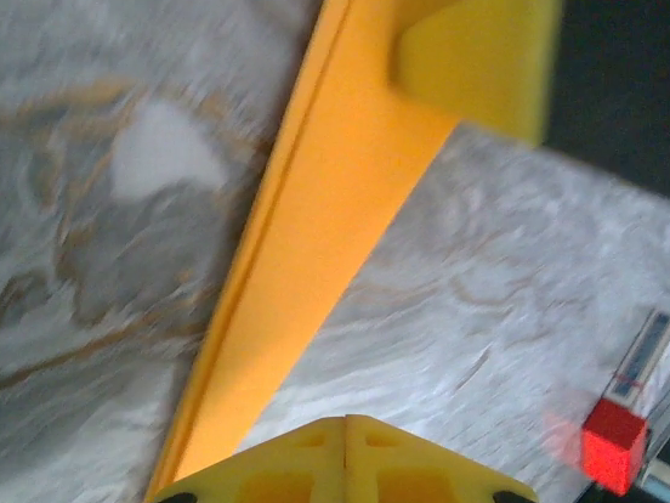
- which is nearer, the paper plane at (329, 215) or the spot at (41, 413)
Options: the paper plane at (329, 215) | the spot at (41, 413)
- the spot at (41, 413)
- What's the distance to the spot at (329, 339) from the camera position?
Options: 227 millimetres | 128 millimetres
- 128 millimetres
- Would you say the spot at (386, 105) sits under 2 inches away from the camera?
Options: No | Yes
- No
